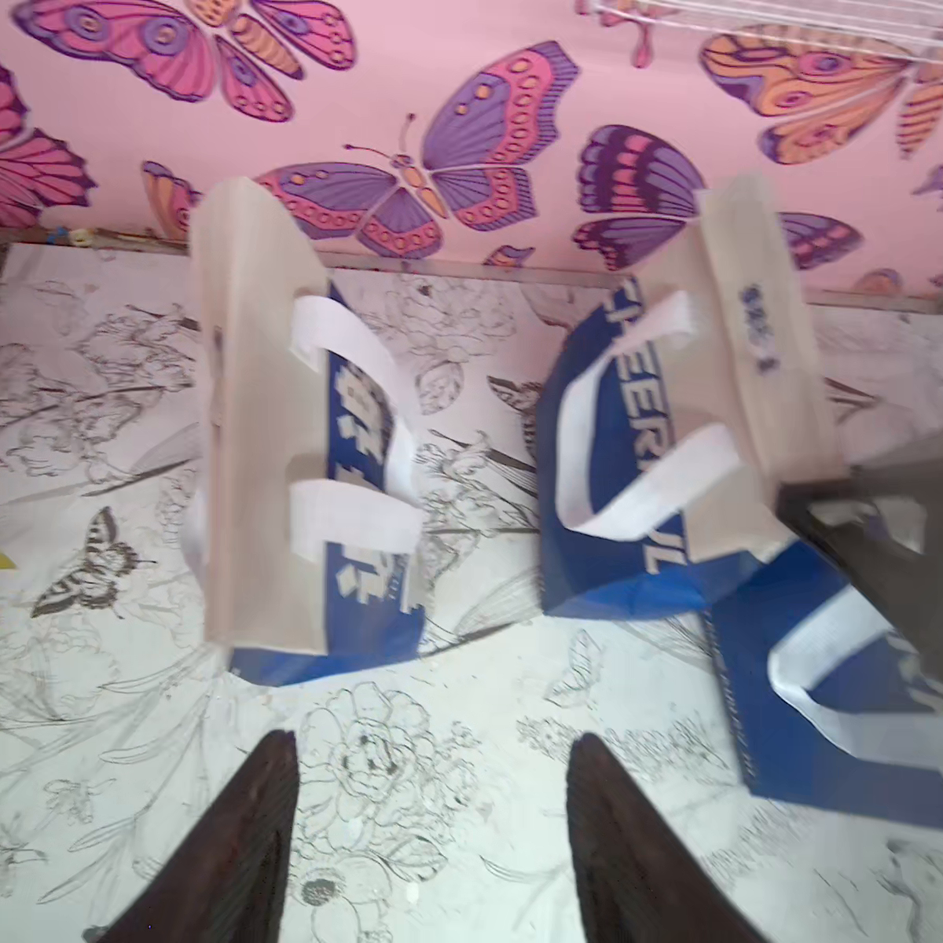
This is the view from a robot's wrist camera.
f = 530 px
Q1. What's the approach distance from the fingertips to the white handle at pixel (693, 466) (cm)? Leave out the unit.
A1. 19.8

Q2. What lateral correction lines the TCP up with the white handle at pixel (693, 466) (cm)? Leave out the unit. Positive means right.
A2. 14.4

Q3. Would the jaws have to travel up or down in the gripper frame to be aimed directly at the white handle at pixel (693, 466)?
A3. down

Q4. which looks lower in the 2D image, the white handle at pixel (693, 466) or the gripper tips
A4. the gripper tips

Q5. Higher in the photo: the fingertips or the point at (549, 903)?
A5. the fingertips

